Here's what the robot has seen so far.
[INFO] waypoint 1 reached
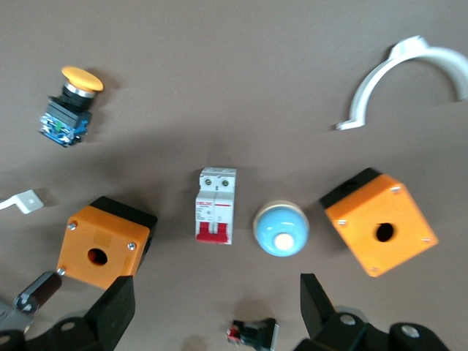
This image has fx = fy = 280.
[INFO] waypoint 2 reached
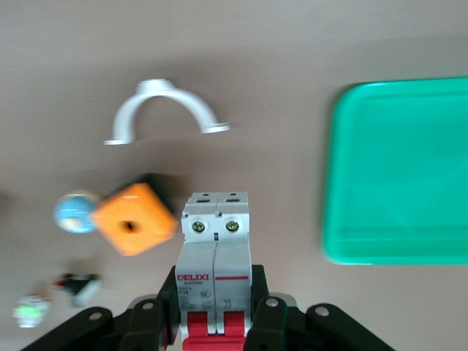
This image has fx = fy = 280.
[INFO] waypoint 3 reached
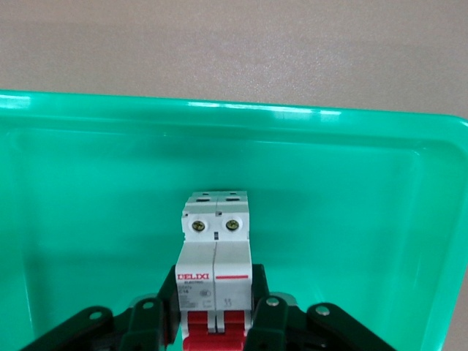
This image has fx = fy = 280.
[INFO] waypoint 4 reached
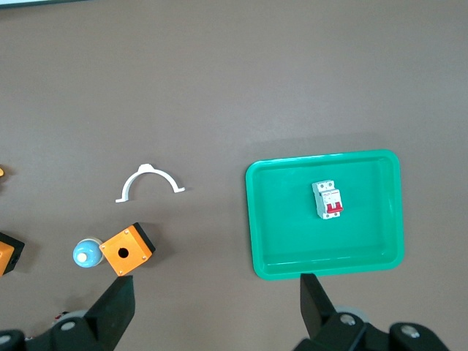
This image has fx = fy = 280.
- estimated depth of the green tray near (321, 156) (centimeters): 60.1
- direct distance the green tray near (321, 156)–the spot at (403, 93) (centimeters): 23.3
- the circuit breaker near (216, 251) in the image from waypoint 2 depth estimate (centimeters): 14.1
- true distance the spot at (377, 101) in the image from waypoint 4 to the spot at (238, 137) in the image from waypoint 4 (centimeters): 31.5
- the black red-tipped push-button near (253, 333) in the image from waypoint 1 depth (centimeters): 36.6
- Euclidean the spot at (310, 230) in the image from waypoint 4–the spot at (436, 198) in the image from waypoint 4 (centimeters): 29.5
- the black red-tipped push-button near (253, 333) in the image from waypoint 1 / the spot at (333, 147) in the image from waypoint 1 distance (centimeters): 25.8
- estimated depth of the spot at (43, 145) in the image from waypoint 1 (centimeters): 33.1
